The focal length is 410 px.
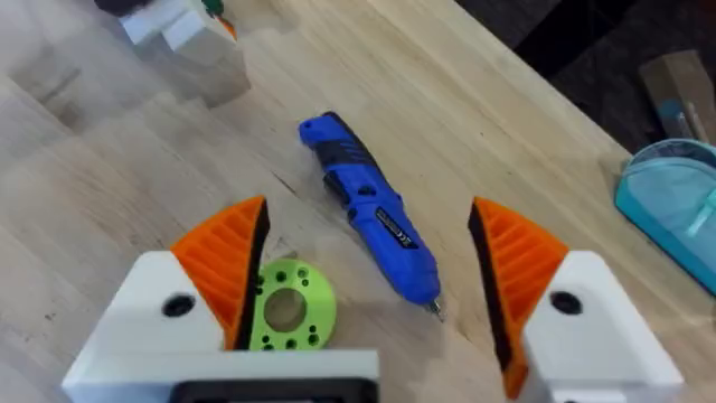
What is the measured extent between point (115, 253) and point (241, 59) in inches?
8.66

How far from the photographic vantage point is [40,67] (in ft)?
1.240

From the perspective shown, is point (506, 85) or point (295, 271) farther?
point (506, 85)

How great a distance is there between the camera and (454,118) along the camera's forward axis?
45.6 cm

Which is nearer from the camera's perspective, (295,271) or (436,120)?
(295,271)

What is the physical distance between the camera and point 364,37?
0.458m

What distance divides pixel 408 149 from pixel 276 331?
22.3 cm

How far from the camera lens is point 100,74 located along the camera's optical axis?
38.8cm

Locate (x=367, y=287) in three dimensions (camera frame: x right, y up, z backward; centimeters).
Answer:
(0.5, -8.8, -39.2)

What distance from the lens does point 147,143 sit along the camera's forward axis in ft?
1.250

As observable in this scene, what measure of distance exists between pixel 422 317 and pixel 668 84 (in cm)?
161.0

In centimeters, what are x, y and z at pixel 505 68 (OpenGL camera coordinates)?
(16.9, 15.1, -48.6)

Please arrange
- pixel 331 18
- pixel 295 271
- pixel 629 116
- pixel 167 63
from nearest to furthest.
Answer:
1. pixel 295 271
2. pixel 167 63
3. pixel 331 18
4. pixel 629 116

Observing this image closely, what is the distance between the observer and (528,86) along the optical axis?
0.487 m

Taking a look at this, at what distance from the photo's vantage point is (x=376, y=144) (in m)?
0.430

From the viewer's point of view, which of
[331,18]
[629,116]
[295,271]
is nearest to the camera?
[295,271]

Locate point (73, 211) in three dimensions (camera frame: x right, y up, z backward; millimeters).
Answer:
(-251, -13, -354)

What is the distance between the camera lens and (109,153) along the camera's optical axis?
0.372 m

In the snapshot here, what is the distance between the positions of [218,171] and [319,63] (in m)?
0.158

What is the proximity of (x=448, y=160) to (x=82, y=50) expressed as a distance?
0.377m

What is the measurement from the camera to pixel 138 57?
0.399 metres

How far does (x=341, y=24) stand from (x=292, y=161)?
6.74 inches

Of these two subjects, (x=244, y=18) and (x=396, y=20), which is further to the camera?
(x=396, y=20)
